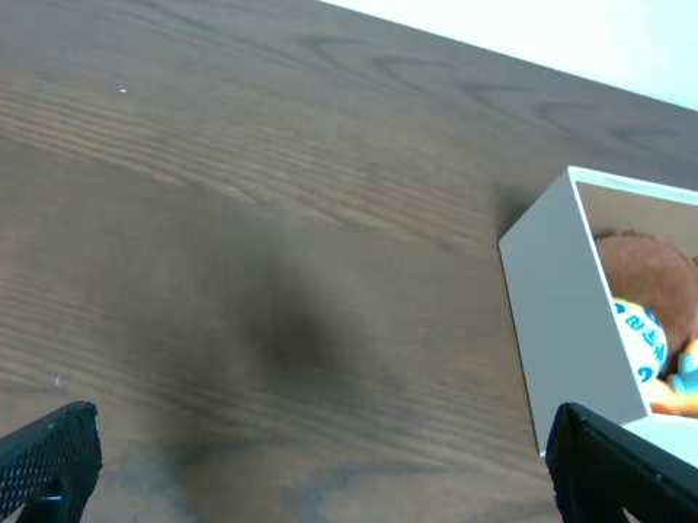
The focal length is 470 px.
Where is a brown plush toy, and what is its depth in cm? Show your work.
Pixel: (652, 273)
Endpoints: (622, 233), (693, 337)
Apparent size = sqrt((693 - 622)^2 + (337 - 233)^2) = 126 px
Physical size: about 8.6 cm
Distance from the camera = focal length * physical size / apparent size = 470 * 8.6 / 126 = 32.1 cm
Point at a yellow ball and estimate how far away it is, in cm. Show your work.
Pixel: (639, 324)
Endpoints: (631, 302), (656, 374)
Apparent size = sqrt((656 - 631)^2 + (374 - 302)^2) = 76 px
Physical size: about 4.9 cm
Distance from the camera = focal length * physical size / apparent size = 470 * 4.9 / 76 = 30.3 cm
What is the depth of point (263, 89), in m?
0.474
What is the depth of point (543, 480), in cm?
32.1
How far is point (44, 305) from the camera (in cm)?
31.1
